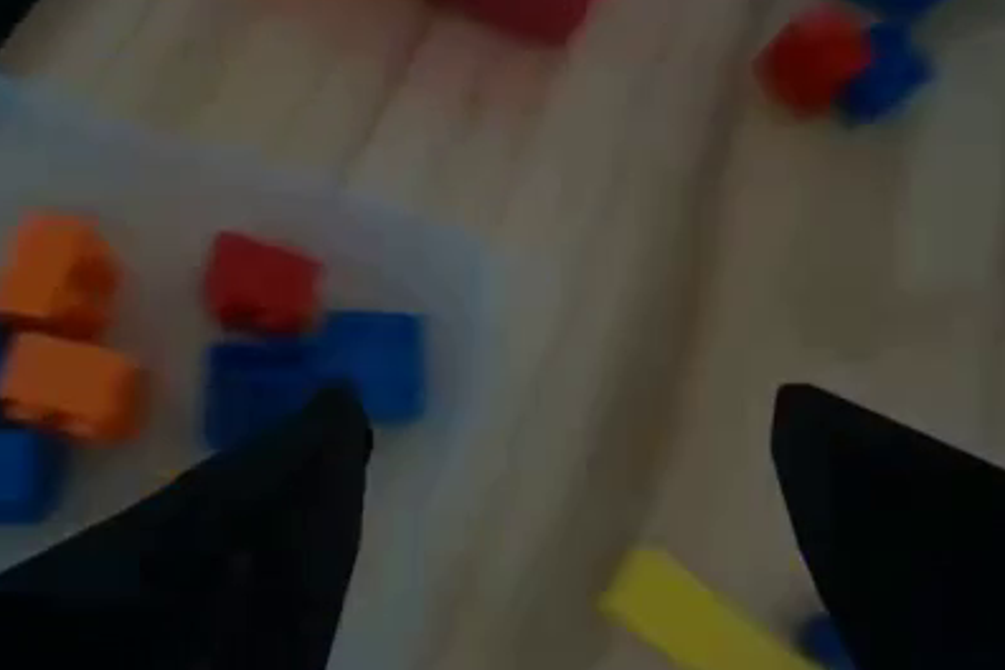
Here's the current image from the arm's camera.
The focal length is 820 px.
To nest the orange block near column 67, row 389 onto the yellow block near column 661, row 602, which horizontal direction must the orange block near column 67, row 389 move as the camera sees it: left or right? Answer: right
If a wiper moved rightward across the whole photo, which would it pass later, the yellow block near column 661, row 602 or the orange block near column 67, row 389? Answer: the yellow block
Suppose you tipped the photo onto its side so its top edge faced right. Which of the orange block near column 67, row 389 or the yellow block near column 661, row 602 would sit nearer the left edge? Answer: the yellow block
